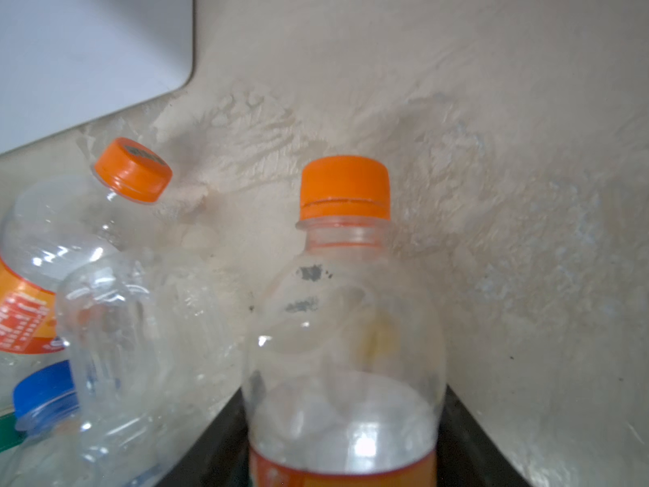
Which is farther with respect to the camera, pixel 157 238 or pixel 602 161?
pixel 157 238

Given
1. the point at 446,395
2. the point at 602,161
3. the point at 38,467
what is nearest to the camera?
the point at 446,395

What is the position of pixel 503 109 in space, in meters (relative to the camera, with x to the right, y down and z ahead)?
(0.082, -0.057, 0.119)

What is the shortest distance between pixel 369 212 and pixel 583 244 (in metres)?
0.092

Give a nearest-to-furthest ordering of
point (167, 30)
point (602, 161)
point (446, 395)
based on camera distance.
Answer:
point (446, 395)
point (602, 161)
point (167, 30)

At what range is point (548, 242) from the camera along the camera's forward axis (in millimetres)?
107

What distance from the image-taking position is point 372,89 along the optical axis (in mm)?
144

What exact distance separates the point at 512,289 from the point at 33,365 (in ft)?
0.813

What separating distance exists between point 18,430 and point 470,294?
8.85 inches

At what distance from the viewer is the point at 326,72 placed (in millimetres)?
155

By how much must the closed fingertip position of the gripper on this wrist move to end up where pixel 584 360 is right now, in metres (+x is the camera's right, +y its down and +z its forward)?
(0.095, -0.007, 0.004)

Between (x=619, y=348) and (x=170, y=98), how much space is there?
275mm

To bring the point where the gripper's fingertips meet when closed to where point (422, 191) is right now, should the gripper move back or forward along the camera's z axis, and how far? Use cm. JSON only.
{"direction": "forward", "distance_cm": 3.4}

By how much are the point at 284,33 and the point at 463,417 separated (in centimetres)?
20.0

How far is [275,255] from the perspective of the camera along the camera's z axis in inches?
6.10

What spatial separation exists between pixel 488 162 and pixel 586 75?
0.166ft

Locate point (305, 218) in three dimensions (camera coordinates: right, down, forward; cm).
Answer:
(-0.6, -0.8, 9.0)

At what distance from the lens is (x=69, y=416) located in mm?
147

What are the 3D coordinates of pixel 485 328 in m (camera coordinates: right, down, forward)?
(0.069, 0.034, 0.113)

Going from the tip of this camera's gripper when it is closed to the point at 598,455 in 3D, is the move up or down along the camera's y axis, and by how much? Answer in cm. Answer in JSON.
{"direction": "down", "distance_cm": 2.4}

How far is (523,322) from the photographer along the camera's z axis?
0.108 m

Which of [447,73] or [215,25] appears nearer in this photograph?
[447,73]

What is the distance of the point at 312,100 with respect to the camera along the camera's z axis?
15.6 cm

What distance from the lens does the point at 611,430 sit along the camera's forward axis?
9.4cm

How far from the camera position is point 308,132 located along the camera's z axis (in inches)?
6.10

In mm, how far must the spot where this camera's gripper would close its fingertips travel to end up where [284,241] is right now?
82
